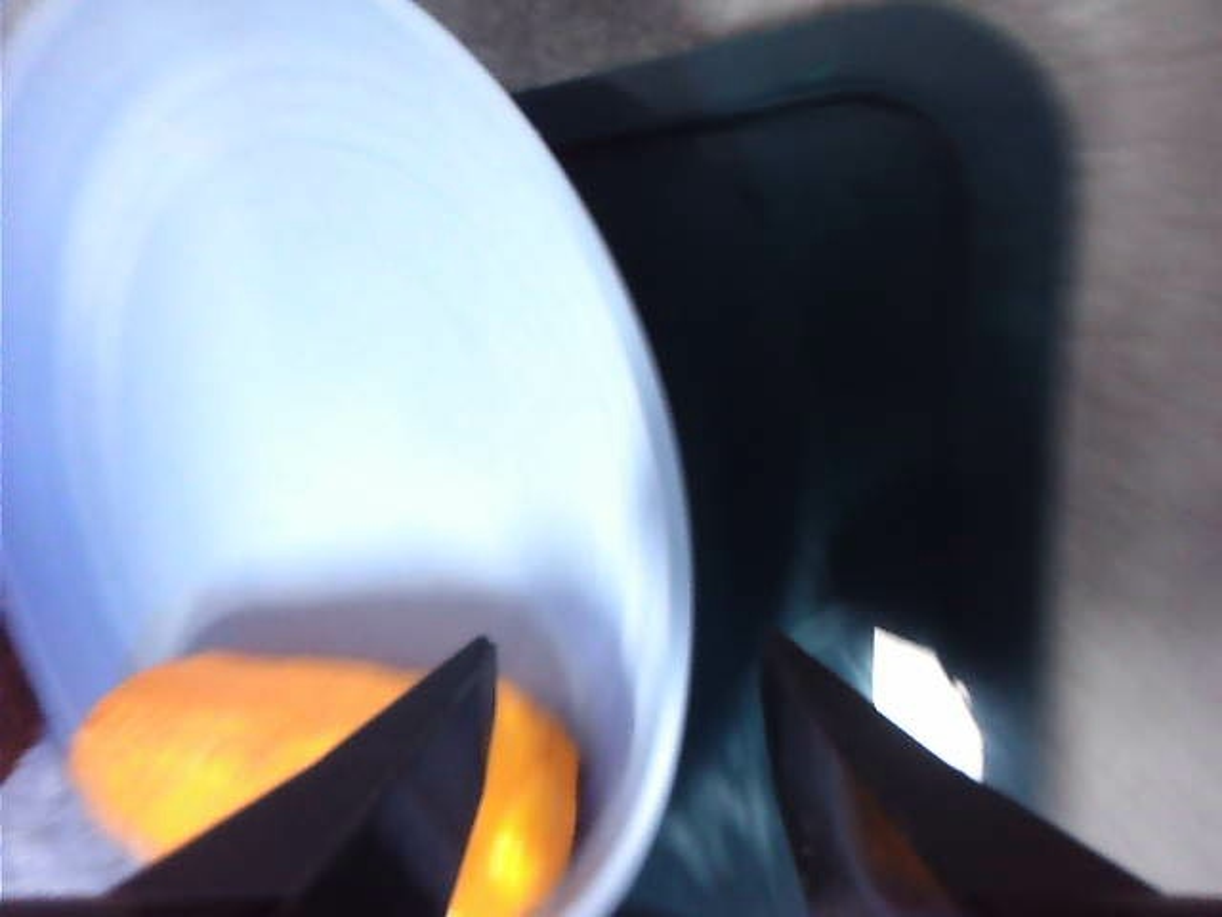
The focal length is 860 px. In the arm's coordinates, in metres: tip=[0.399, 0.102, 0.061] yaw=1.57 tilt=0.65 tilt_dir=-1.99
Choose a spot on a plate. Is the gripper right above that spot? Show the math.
Plate: pixel (657, 574)
Where the gripper would land: (729, 612)
Gap right in the image ≈ -0.008 m
Gap up in the image ≈ 0.008 m
Image right, in the arm's axes = (cos(yaw), sin(yaw)) = (cos(1.57), sin(1.57)) = (0.001, 1.000)
Image up, in the arm's axes = (-sin(yaw), cos(yaw)) = (-1.000, 0.001)
Move = gap right × image right + gap up × image up = -0.008 × (0.001, 1.000) + 0.008 × (-1.000, 0.001) = (-0.008, -0.008) m
New position = tip + move = (0.399, 0.102) + (-0.008, -0.008) = (0.391, 0.094) m
Length of the move = √((-0.008)² + (-0.008)²) = 0.011 m
Lined up (within 0.02 m)? 0.011 < 0.02, so yes
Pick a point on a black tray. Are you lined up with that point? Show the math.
Black tray: pixel (860, 342)
Where the gripper would land: (729, 612)
Gap right in the image ≈ 0.021 m
Gap up in the image ≈ 0.046 m
Image right, in the arm's axes = (cos(yaw), sin(yaw)) = (cos(1.57), sin(1.57)) = (0.001, 1.000)
Image up, in the arm's axes = (-sin(yaw), cos(yaw)) = (-1.000, 0.001)
Move = gap right × image right + gap up × image up = 0.021 × (0.001, 1.000) + 0.046 × (-1.000, 0.001) = (-0.046, 0.021) m
New position = tip + move = (0.399, 0.102) + (-0.046, 0.021) = (0.353, 0.123) m
Length of the move = √((-0.046)² + 0.021²) = 0.051 m
Lined up (within 0.02 m)? 0.051 ≥ 0.02, so no
